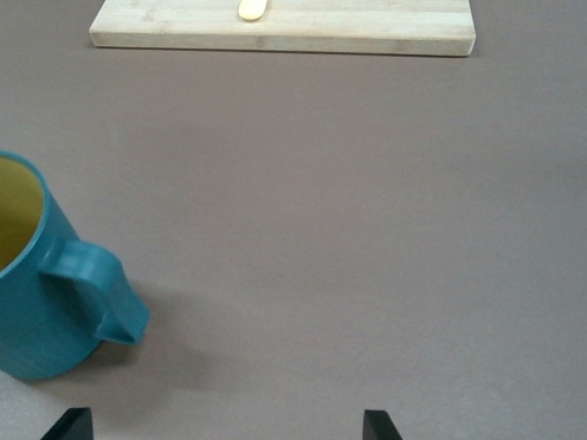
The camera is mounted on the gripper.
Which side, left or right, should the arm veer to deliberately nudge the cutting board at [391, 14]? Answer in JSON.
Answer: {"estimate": "right"}
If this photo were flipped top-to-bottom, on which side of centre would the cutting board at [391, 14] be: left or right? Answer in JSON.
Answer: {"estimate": "right"}
